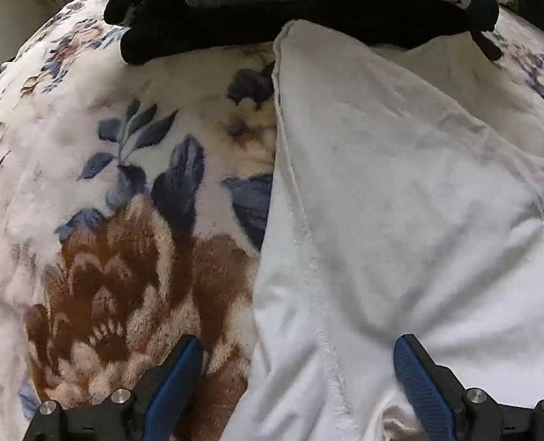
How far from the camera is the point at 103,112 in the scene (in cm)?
15.9

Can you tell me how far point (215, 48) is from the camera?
0.177m

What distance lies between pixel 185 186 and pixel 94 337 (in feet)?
0.279

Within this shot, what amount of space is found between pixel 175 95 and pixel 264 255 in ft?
0.374

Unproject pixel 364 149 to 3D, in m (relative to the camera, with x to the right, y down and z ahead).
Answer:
(0.042, -0.034, 0.125)

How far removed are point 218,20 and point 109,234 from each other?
15.6 centimetres

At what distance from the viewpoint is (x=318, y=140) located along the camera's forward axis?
0.419 ft

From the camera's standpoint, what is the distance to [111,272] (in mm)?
118

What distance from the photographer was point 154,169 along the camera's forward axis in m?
0.133

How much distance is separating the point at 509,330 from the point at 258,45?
0.224 m

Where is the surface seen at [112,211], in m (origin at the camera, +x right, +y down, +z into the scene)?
(-0.081, -0.007, 0.128)

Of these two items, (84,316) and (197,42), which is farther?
(197,42)

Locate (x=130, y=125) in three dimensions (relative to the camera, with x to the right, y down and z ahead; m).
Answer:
(-0.085, -0.058, 0.148)

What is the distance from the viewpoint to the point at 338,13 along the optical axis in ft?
0.494

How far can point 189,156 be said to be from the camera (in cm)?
13.4

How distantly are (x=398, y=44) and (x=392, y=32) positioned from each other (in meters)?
0.013

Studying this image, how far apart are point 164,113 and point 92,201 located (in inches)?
2.48

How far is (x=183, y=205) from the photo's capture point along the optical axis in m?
0.126

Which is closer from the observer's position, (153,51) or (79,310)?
(79,310)

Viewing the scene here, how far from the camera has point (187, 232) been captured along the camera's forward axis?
0.122m

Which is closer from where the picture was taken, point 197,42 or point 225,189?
point 225,189
